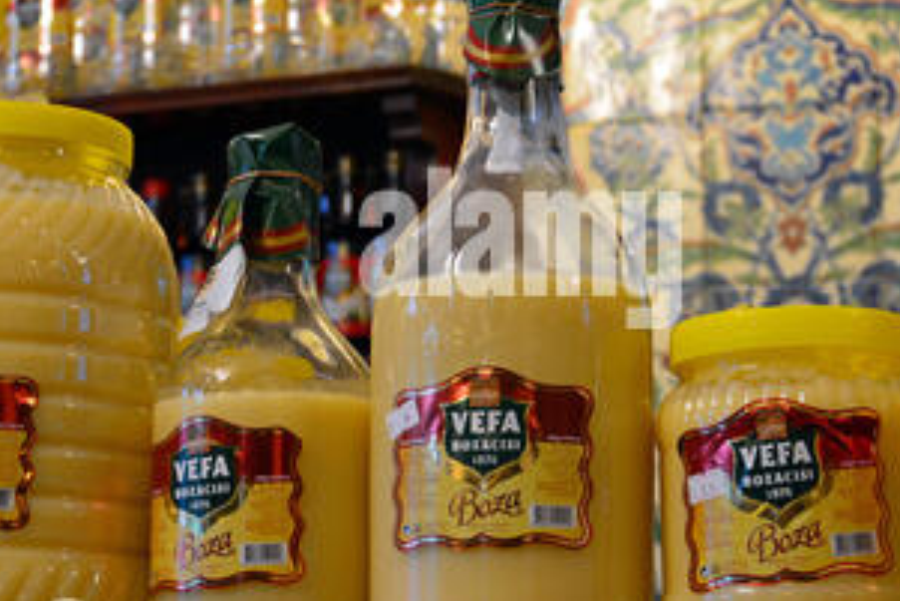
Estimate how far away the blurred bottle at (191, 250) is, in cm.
243.0
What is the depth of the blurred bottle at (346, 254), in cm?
229.5
